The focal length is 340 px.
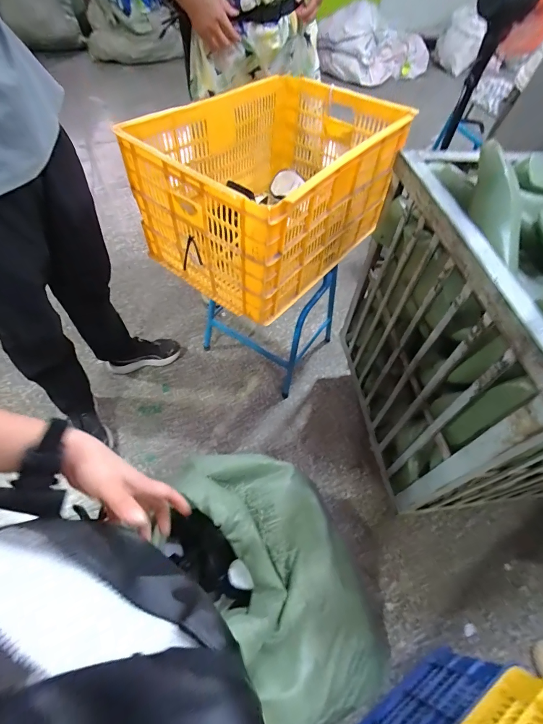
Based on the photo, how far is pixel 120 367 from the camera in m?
1.30

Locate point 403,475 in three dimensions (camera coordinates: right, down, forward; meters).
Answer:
(0.323, 0.278, 0.823)

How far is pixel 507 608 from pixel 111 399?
1.40m

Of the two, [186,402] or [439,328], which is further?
[186,402]

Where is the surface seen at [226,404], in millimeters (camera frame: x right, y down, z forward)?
(-164, 158, 1239)

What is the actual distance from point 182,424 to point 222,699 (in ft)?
3.23

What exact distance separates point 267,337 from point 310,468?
57.6cm

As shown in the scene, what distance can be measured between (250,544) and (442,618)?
58.7cm

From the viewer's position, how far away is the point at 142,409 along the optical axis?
1.22 metres

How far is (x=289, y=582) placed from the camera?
793mm

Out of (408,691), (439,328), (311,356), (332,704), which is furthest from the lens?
(311,356)

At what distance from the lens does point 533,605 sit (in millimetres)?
942

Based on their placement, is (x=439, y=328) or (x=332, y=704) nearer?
(x=439, y=328)

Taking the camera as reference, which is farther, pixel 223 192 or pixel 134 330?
pixel 134 330

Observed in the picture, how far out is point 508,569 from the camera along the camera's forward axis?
98.9 cm

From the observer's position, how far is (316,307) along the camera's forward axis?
1516 mm

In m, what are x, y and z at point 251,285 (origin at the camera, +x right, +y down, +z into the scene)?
(-0.042, -0.160, 0.701)

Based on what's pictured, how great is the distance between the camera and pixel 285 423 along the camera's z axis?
1.21 metres

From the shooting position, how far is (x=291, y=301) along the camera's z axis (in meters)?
0.83

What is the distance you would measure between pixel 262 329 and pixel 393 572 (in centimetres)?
96.9

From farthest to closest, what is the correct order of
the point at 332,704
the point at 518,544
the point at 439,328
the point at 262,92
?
the point at 518,544, the point at 262,92, the point at 332,704, the point at 439,328

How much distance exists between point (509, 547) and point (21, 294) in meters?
1.45

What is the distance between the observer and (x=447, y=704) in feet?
2.19
